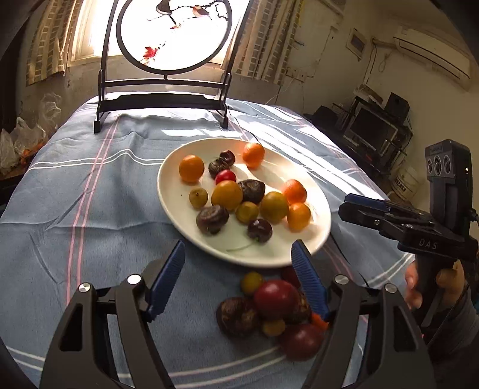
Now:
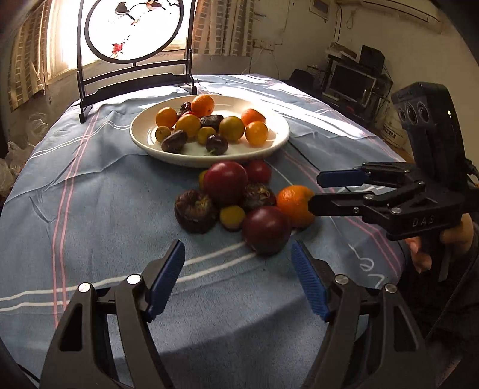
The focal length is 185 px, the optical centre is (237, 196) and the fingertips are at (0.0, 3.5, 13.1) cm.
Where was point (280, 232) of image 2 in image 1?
[315, 350]
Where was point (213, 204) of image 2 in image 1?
[259, 318]
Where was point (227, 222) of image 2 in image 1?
[268, 334]
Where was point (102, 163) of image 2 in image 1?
[119, 217]
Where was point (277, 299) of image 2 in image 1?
out of view
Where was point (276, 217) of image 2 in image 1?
[314, 337]
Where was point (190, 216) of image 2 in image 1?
[237, 331]
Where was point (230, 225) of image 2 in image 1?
[269, 335]
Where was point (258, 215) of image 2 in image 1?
[300, 335]
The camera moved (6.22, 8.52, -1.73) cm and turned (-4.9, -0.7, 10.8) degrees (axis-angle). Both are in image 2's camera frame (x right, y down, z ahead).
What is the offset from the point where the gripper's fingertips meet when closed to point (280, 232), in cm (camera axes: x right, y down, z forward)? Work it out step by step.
Same point in image 1: (315, 350)
Lens distortion: too large to triangulate
Estimated depth: about 13.6 cm
Right of the camera: about 3.3 cm
Down from the camera: about 2.8 cm
From the fingertips = (right, down, depth) - fingertips = (3.3, 2.8, 13.6) - (0.0, 3.5, 13.1) = (3.3, -0.7, 0.5) cm
Between the fingers? maybe
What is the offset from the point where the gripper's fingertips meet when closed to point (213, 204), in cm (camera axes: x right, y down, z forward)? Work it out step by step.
Same point in image 1: (259, 318)
Lens distortion: too large to triangulate
Estimated depth: about 16.7 cm
Right of the camera = (x - centre x) * depth / focal length = (213 - 237) * 16.7 / 185 = -2.2 cm
Down from the camera = (y - centre y) * depth / focal length = (204 - 196) * 16.7 / 185 = 0.7 cm
From the fingertips = (right, down, depth) - fingertips = (-2.2, 0.7, 16.7) - (0.0, 3.5, 13.1) = (-2.2, -2.8, 3.6) cm
Between the fingers? no
